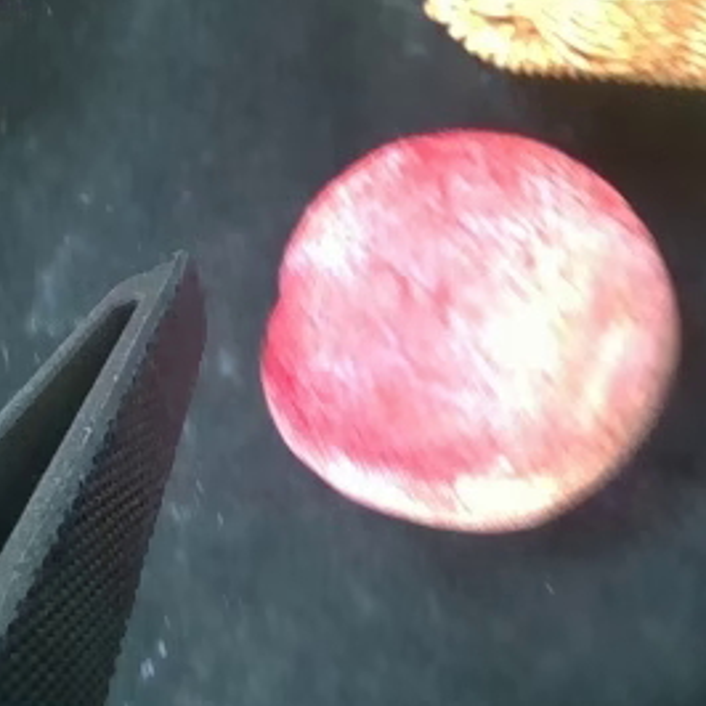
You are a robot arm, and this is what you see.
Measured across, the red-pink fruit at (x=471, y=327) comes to 6cm.
